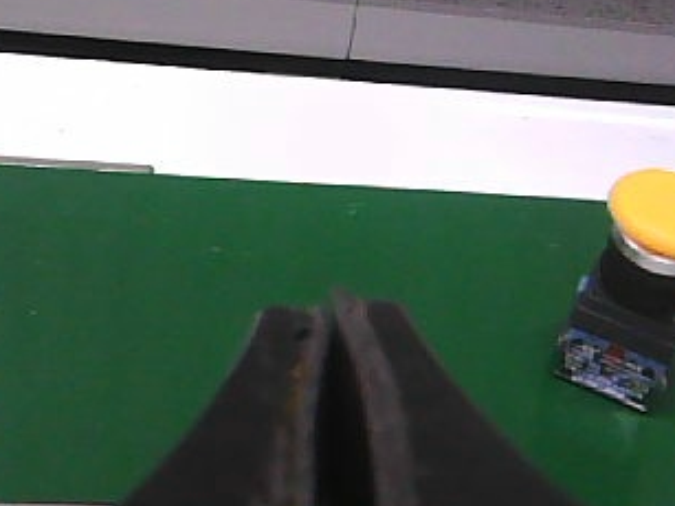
Is the spot at pixel (201, 115) less than 140 centimeters away from where the picture was taken? Format: JSON -> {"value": true}
Let me check the distance from the spot at pixel (669, 489) to the spot at pixel (519, 91). Use centimetres. Format: JSON -> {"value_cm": 33.6}
what is distance of the spot at pixel (214, 190) to the camera
Use centimetres. Format: JSON -> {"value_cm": 42.9}
Between the spot at pixel (519, 91) and the spot at pixel (669, 489), which is nearer the lens? Format: JSON -> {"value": "spot at pixel (669, 489)"}
Could you tell me how far apart the spot at pixel (258, 291) and the spot at pixel (214, 190) really are? Use centimetres. Format: JSON -> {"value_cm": 5.7}
how far away is the spot at pixel (137, 300) from the camera in this shot
Use centimetres. Format: JSON -> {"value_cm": 38.1}
How far do you reckon the spot at pixel (137, 300) is from the spot at pixel (526, 390)? Use centimetres. Format: JSON -> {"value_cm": 13.7}
The spot at pixel (258, 291) — depth? Use centimetres. Format: JSON -> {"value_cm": 39.3}
